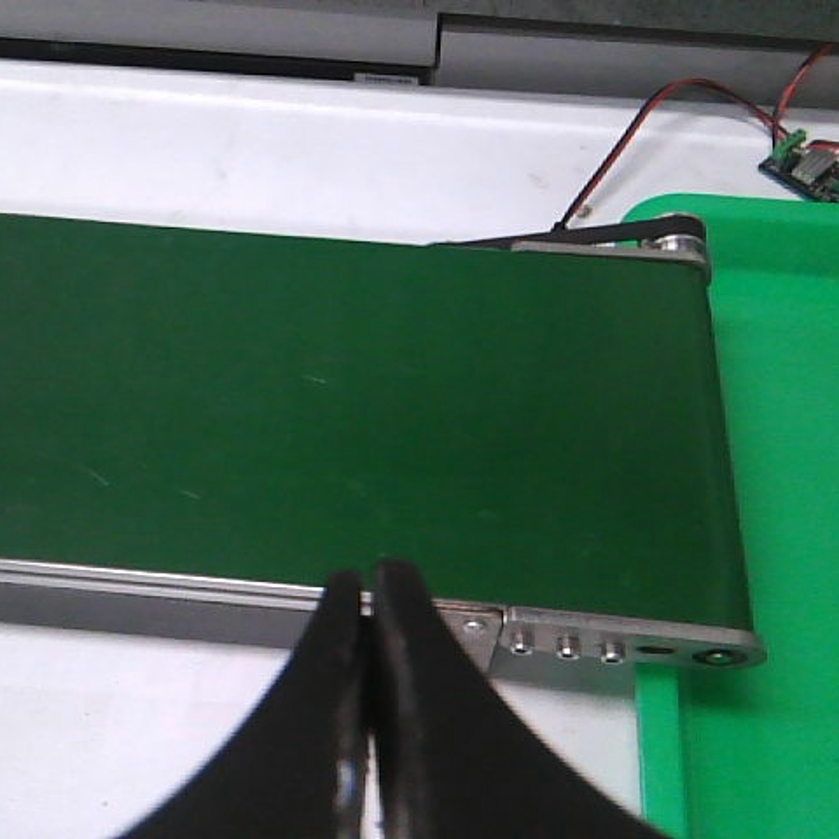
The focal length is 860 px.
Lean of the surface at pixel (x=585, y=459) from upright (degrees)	89
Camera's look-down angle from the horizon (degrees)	59
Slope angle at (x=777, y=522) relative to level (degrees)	1
